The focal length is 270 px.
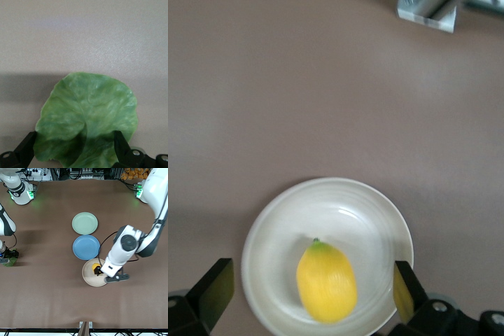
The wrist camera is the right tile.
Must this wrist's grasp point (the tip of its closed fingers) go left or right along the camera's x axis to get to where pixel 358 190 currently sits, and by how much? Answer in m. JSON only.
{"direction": "right", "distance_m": 0.039}

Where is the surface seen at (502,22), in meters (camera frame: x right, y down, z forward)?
(0.230, -0.202, 0.379)

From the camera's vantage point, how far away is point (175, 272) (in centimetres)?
29.8

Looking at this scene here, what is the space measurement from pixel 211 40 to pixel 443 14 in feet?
0.911

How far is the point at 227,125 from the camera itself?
30.9cm

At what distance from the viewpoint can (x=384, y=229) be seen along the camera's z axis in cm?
33.0

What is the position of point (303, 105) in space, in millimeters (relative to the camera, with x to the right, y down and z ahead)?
(-39, -75, 326)

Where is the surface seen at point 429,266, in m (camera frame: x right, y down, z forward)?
(0.125, 0.131, 0.360)

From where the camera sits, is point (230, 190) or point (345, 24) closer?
point (230, 190)

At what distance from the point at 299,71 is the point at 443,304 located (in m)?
0.291

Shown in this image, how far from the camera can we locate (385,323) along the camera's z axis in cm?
34.3

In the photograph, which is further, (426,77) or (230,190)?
(426,77)

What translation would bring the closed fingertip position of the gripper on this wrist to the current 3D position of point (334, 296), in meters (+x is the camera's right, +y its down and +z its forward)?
(0.012, 0.062, 0.098)

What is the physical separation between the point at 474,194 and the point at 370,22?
265mm

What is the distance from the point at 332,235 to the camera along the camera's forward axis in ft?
1.057

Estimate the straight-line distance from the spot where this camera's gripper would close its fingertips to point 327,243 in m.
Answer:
0.160

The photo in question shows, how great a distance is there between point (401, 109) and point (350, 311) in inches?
9.64

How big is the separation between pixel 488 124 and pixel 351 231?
0.786ft

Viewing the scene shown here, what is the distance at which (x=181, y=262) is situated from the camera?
0.981ft

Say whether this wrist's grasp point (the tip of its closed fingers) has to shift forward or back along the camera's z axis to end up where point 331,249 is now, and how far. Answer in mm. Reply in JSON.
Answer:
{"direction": "forward", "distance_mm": 123}

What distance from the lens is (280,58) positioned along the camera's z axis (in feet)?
1.053

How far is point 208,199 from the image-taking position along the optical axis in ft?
1.001

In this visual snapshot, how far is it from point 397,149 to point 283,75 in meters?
0.169

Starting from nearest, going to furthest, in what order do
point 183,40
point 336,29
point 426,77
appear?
1. point 183,40
2. point 336,29
3. point 426,77

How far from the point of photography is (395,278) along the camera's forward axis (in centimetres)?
14.4

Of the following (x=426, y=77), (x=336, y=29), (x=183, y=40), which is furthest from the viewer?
(x=426, y=77)

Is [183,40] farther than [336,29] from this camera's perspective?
No
